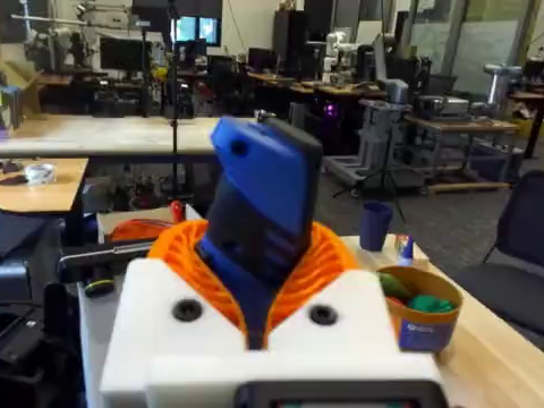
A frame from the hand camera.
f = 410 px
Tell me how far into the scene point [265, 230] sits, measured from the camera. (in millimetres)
119 mm
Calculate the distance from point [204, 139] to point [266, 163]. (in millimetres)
2131 mm
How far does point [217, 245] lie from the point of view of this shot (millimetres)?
122 mm
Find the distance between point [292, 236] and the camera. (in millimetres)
118 mm
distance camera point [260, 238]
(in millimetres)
119 mm
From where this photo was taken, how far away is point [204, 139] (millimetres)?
2190 mm
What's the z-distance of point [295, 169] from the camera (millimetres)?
114 mm
